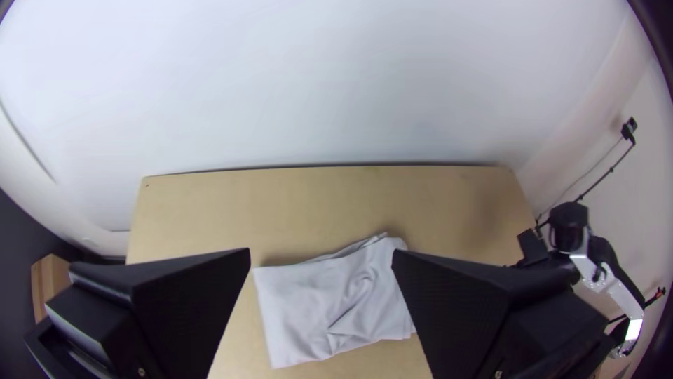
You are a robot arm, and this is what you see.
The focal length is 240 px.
depth reading for pixel (495, 217)	58.9 cm.
measured depth of the shirt seen at (329, 302)	38.8 cm.
pixel (381, 363) depth (from camera)	36.9 cm.
pixel (388, 212) depth from viewpoint	54.5 cm.
